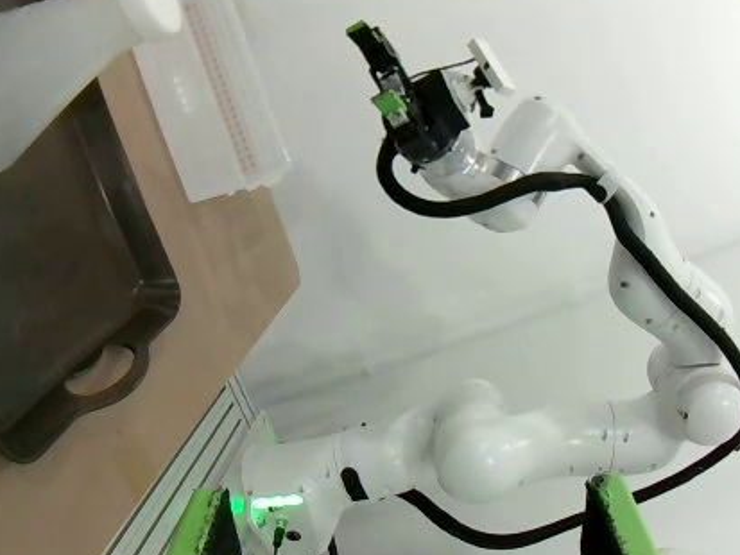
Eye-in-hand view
How far off is the spot at (x=395, y=85) from whoever took this picture?
A) 0.25 metres
B) 0.41 metres
C) 0.68 metres
D) 1.12 metres
=> C
Distance from camera to the spot at (x=282, y=364): does it exceed 1.4 metres?
A) No
B) Yes
=> B
distance from the spot at (x=574, y=280) to the spot at (x=706, y=527)?
A) 3.39 metres
B) 1.02 metres
C) 1.86 metres
=> B
From the camera, how far is the spot at (x=739, y=76)?
A) 1.46 metres
B) 0.38 metres
C) 0.19 metres
D) 0.74 metres
=> A
Straight-line distance, the spot at (x=717, y=162) to the spot at (x=282, y=364)?
A) 4.06 metres
B) 7.02 metres
C) 2.34 metres
D) 1.35 metres
=> D
